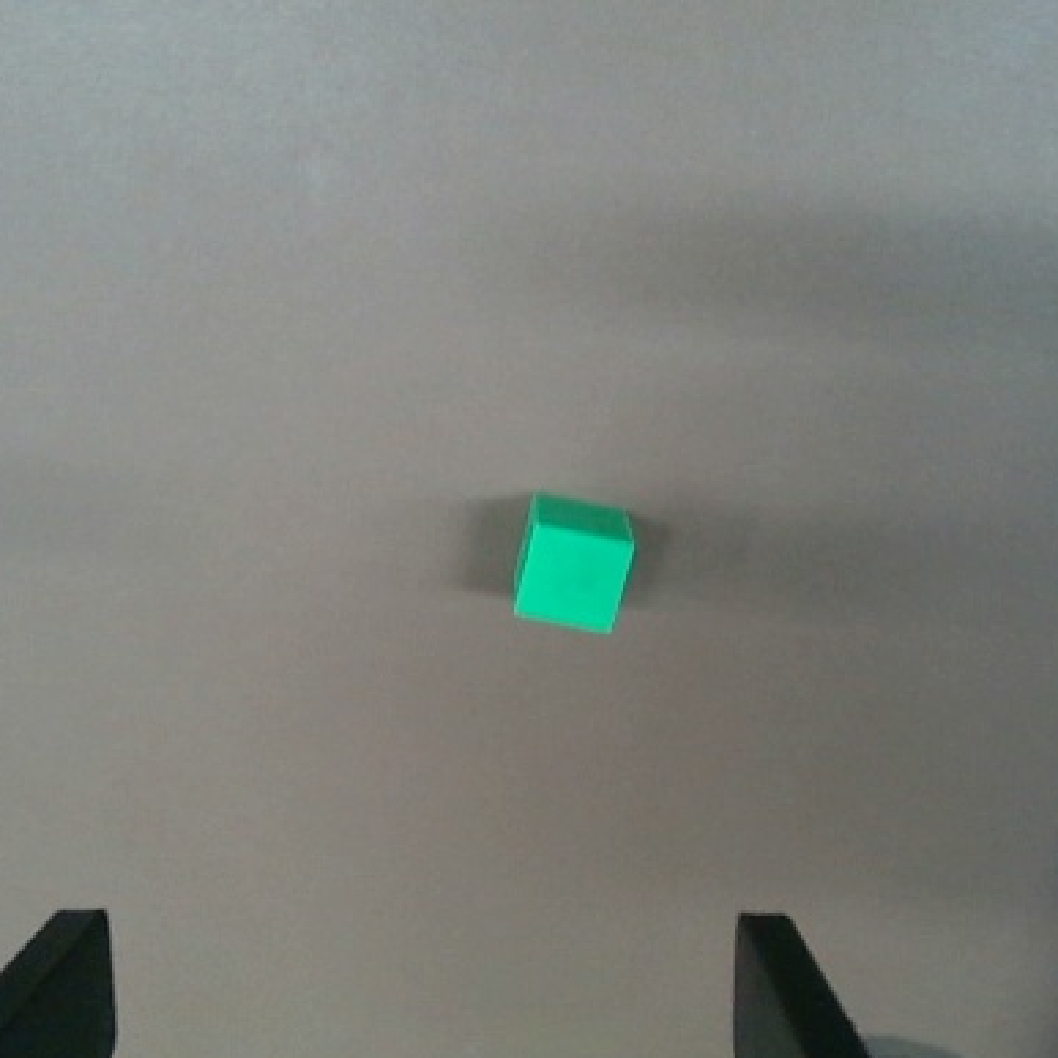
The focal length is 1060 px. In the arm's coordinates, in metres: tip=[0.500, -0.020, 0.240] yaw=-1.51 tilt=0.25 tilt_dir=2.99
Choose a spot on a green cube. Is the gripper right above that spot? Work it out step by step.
Green cube: pixel (572, 567)
Spot straight below the gripper: (494, 554)
Gap right in the image ~ 0.027 m
Gap up in the image ~ 0.005 m
Image right, in the arm's axes = (cos(yaw), sin(yaw)) = (cos(-1.51), sin(-1.51)) = (0.061, -0.998)
Image up, in the arm's axes = (-sin(yaw), cos(yaw)) = (0.998, 0.061)
Move = gap right * image right + gap up * image up = 0.027 * (0.061, -0.998) + 0.005 * (0.998, 0.061) = (0.007, -0.027) m
New position = tip + move = (0.500, -0.020) + (0.007, -0.027) = (0.507, -0.047) m
Length of the move = sqrt(0.007**2 + (-0.027)**2) = 0.028 m
Lined up (within 0.02 m)? 0.028 >= 0.02, so no
